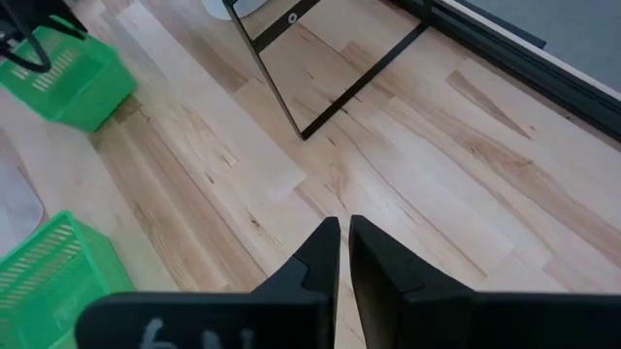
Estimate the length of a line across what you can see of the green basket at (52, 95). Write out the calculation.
Real size ≈ 12.2 cm
Edges: (35, 111), (99, 41)
Size in the image = √((99 − 35)² + (111 − 41)²) = 95 px
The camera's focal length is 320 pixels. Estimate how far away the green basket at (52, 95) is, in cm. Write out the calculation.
Depth = focal length × real size / size in the image = 320 × 12.2 / 95 = 41.1 cm
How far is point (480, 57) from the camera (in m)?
0.343
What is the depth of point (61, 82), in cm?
43.9
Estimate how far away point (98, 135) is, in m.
0.411
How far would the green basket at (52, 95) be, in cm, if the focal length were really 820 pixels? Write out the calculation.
Depth = focal length × real size / size in the image = 820 × 12.2 / 95 = 105.3 cm
